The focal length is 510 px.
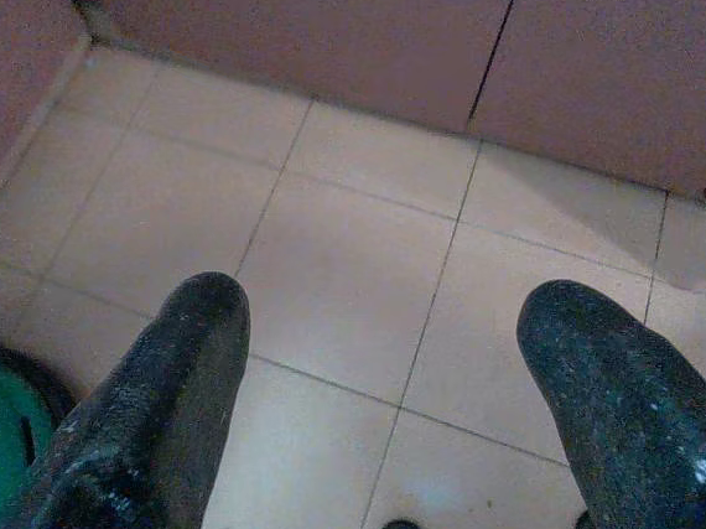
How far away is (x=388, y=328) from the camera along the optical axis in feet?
2.486

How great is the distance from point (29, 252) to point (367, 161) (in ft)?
1.981

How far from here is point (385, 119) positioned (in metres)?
0.873

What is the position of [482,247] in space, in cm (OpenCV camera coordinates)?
(20.5, -2.8, 79.2)

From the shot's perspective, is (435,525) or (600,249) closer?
(435,525)

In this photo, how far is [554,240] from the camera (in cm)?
78.7

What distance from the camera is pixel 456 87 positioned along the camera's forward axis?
2.418ft

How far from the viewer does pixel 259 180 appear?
2.810 ft

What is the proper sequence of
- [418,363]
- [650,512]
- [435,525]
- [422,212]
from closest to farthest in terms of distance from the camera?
[650,512]
[435,525]
[418,363]
[422,212]

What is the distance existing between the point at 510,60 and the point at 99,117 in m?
0.725

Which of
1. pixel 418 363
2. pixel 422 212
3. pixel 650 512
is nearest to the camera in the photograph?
pixel 650 512

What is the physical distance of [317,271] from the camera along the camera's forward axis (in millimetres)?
798

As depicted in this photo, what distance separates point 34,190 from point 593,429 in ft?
3.366

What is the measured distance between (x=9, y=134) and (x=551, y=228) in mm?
910

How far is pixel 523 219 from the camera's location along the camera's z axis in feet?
2.628

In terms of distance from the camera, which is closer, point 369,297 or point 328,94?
point 369,297

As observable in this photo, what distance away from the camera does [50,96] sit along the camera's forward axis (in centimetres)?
89.3

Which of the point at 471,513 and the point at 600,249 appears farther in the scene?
the point at 600,249

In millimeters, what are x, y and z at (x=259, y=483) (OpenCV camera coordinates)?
(-130, 304, 692)

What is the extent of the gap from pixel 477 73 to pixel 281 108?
1.190 ft

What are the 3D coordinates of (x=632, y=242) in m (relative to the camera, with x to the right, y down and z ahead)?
(0.435, -0.035, 0.776)

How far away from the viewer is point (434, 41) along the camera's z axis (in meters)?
0.656

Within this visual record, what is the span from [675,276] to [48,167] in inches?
41.96
